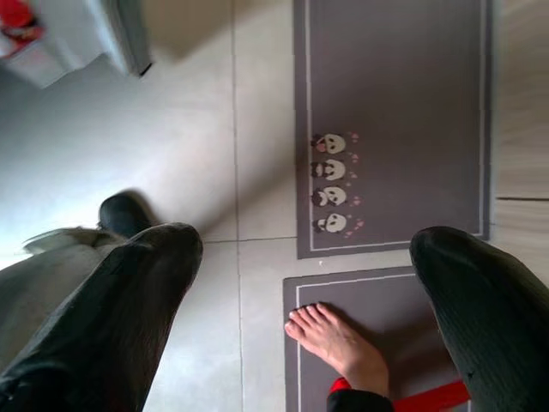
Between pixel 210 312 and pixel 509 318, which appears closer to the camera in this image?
pixel 509 318

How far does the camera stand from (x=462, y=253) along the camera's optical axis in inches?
3.13

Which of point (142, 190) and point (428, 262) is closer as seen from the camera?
point (428, 262)

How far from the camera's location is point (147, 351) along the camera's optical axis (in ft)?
0.227

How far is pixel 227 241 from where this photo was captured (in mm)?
631

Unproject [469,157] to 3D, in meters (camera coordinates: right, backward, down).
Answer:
(0.440, -0.788, -0.102)

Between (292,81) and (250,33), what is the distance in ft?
0.363

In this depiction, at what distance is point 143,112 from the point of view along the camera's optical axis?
568 millimetres

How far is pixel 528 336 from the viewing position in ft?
0.199

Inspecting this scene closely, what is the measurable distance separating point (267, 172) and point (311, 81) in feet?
0.626

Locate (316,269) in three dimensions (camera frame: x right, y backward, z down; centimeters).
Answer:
(7.7, -68.0, 13.1)

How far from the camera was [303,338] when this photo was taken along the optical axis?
690 millimetres

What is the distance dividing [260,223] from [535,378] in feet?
1.921

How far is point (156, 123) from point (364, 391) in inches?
23.36

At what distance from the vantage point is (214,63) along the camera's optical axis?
0.591m

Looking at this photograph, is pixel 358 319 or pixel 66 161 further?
pixel 358 319

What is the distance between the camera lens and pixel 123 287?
0.211 ft
